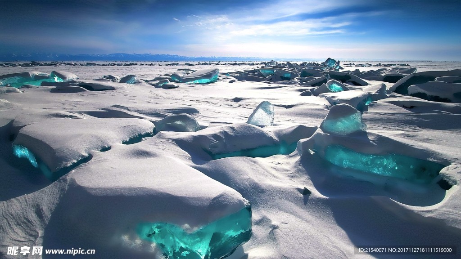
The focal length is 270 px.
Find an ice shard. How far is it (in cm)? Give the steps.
Position in the image: (384, 164)
Edge pixels: (324, 154), (438, 173)
Apparent span = √((438 − 324)² + (173 − 154)²) = 116 px
Physical span ≈ 89.7 cm
Depth = focal length × physical span ÷ apparent span = 270 × 89.7 ÷ 116 = 208.8 cm
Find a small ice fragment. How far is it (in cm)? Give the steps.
Position in the image: (177, 123)
Edge pixels: (154, 124), (198, 123)
Apparent span = √((198 − 154)² + (124 − 123)²) = 44 px
Physical span ≈ 46.1 cm
Depth = focal length × physical span ÷ apparent span = 270 × 46.1 ÷ 44 = 282.9 cm
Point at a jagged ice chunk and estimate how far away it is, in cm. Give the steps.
Position in the image: (343, 120)
Edge pixels: (322, 122), (361, 118)
Apparent span = √((361 − 322)² + (122 − 118)²) = 39 px
Physical span ≈ 35.3 cm
Depth = focal length × physical span ÷ apparent span = 270 × 35.3 ÷ 39 = 244.4 cm
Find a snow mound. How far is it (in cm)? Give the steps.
Position in the image: (76, 139)
Edge pixels: (15, 144), (152, 126)
Apparent span = √((152 − 15)² + (144 − 126)²) = 138 px
Physical span ≈ 111.4 cm
Depth = focal length × physical span ÷ apparent span = 270 × 111.4 ÷ 138 = 218.0 cm
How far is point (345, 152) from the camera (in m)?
2.184
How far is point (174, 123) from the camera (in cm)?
280.0
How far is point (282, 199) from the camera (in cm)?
180.7
